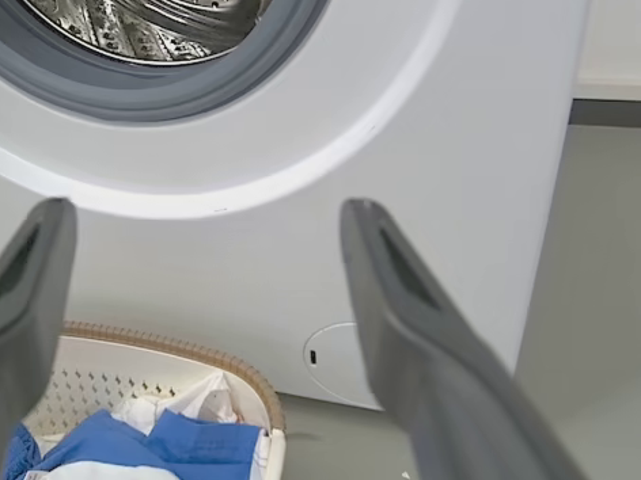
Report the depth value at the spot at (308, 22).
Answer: It's 43.2 centimeters away.
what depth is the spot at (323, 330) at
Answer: Looks like 58.5 centimeters.
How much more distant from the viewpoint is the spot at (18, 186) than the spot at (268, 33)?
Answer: The spot at (18, 186) sits 10.5 centimeters further back.
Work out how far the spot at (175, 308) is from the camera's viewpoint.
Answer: I'd say 60.4 centimeters.
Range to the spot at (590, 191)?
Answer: I'd say 95.0 centimeters.
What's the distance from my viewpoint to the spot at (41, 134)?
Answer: 52.4 centimeters, roughly.
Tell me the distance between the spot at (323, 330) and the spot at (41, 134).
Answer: I'd say 28.9 centimeters.
